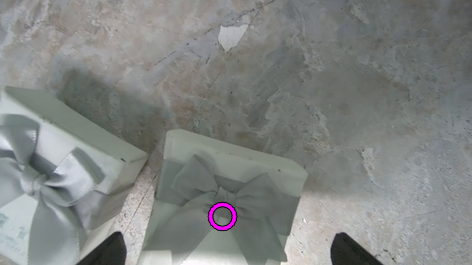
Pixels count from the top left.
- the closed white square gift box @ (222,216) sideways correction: left: 0.1 in
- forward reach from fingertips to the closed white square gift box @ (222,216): 0.5 in
